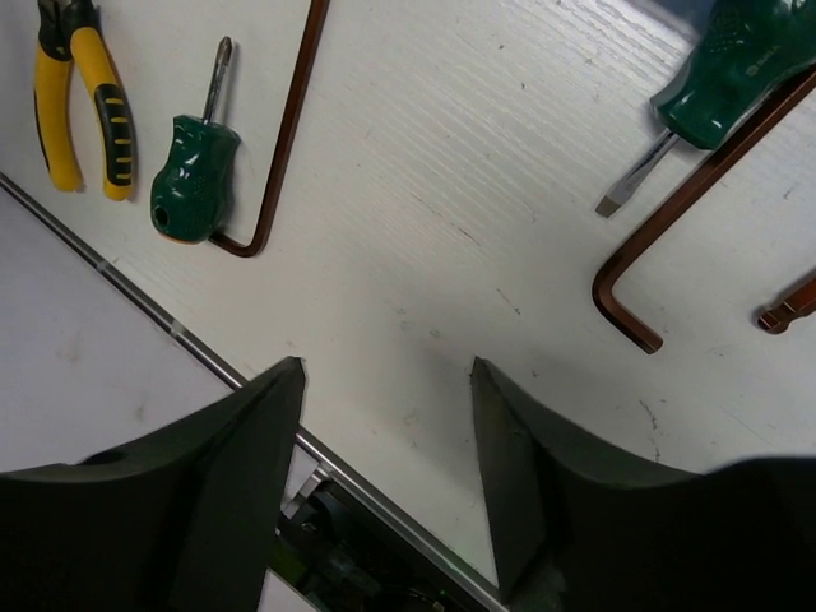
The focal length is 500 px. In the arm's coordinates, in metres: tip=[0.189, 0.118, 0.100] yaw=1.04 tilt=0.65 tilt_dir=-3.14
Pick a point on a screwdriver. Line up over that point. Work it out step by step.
Screwdriver: pixel (191, 188)
Spot straight below the gripper: (467, 287)
Offset right in the image: about -0.129 m
Offset up in the image: about 0.042 m
Image right, in the arm's axes = (cos(yaw), sin(yaw)) = (cos(1.04), sin(1.04)) = (0.506, 0.862)
Image up, in the arm's axes = (-sin(yaw), cos(yaw)) = (-0.862, 0.506)
Move = offset right * image right + offset up * image up = -0.129 * (0.506, 0.862) + 0.042 * (-0.862, 0.506) = (-0.101, -0.090) m
New position = tip + move = (0.189, 0.118) + (-0.101, -0.090) = (0.088, 0.028) m
Distance to move = sqrt((-0.101)^2 + (-0.090)^2) = 0.135 m
Lined up already (within 0.02 m)? 0.135 >= 0.02, so no
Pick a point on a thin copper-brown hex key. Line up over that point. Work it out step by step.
Thin copper-brown hex key: pixel (709, 166)
Spot straight below the gripper: (467, 287)
Offset right in the image: about 0.089 m
Offset up in the image: about 0.057 m
Image right, in the arm's axes = (cos(yaw), sin(yaw)) = (cos(1.04), sin(1.04)) = (0.506, 0.862)
Image up, in the arm's axes = (-sin(yaw), cos(yaw)) = (-0.862, 0.506)
Move = offset right * image right + offset up * image up = 0.089 * (0.506, 0.862) + 0.057 * (-0.862, 0.506) = (-0.004, 0.106) m
New position = tip + move = (0.189, 0.118) + (-0.004, 0.106) = (0.185, 0.224) m
Distance to move = sqrt((-0.004)^2 + 0.106^2) = 0.106 m
Lined up already (within 0.02 m)? 0.106 >= 0.02, so no
